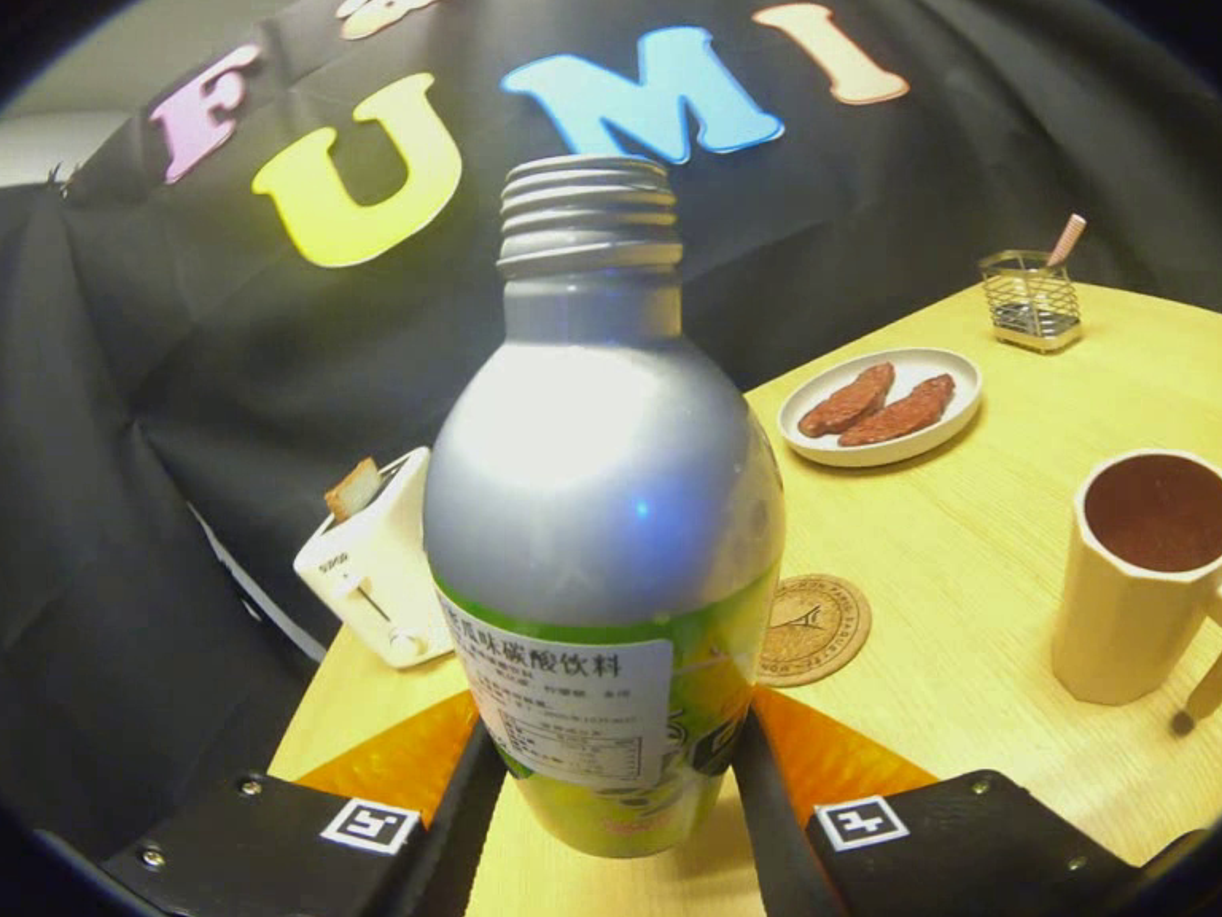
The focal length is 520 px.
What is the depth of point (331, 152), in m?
0.495
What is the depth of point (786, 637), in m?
0.283
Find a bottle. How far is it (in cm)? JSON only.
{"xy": [602, 499], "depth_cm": 6.9}
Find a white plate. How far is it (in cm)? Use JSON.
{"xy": [920, 363], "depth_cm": 50.1}
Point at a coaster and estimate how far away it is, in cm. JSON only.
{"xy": [821, 615], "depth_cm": 28.5}
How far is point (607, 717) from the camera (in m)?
0.083
